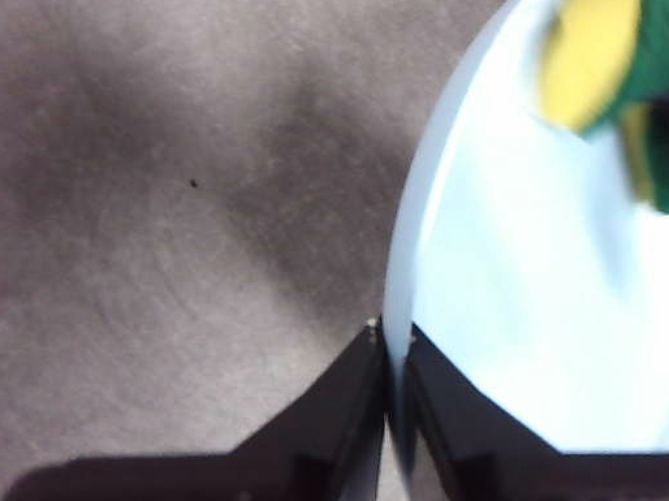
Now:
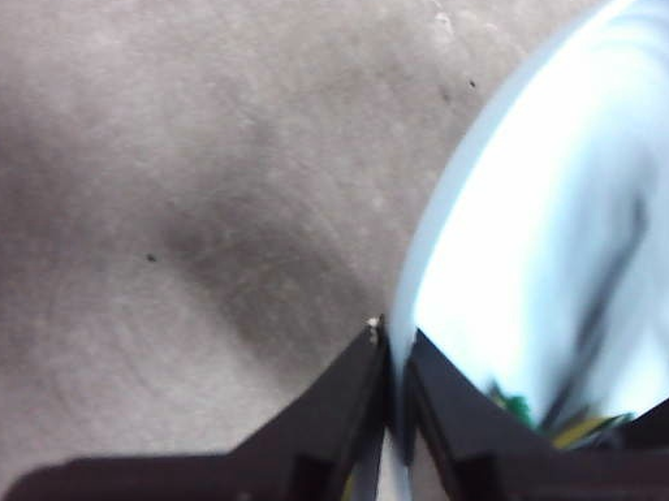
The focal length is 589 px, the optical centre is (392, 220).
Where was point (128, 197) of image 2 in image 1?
[172, 121]
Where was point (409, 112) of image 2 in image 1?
[470, 41]
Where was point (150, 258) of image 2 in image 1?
[193, 183]
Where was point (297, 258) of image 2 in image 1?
[341, 191]
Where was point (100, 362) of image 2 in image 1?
[142, 282]
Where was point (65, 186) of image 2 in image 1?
[112, 108]
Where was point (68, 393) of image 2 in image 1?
[110, 310]
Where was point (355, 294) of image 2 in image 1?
hidden
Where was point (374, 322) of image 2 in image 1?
on the gripper
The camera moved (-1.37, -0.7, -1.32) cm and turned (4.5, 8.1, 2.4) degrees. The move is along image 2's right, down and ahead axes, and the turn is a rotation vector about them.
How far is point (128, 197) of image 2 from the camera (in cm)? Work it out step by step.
Same point in image 1: (172, 121)
Lens distortion: small
With the camera's turn undone = (172, 121) rotated by (-4.5, -8.1, -2.4) degrees = (71, 175)
Parallax in x = 71 - 128 = -57 px
Pixels from centre = 71 - 392 = -321 px
Depth = (focal length · move right - pixels from centre · move ahead) / parallax = (589 · (-1.37) - (-321) · (-1.32)) / (-57) = (-806.93 - 423.72) / (-57) = -1230.65 / (-57) = 21.6 cm
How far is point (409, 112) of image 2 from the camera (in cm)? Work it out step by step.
Same point in image 1: (470, 41)
Lens distortion: small
With the camera's turn undone = (470, 41) rotated by (-4.5, -8.1, -2.4) degrees = (379, 90)
Parallax in x = 379 - 409 = -30 px
Pixels from centre = 379 - 392 = -13 px
Depth = (focal length · move right - pixels from centre · move ahead) / parallax = (589 · (-1.37) - (-13) · (-1.32)) / (-30) = (-806.93 - 17.16) / (-30) = -824.09 / (-30) = 27.5 cm
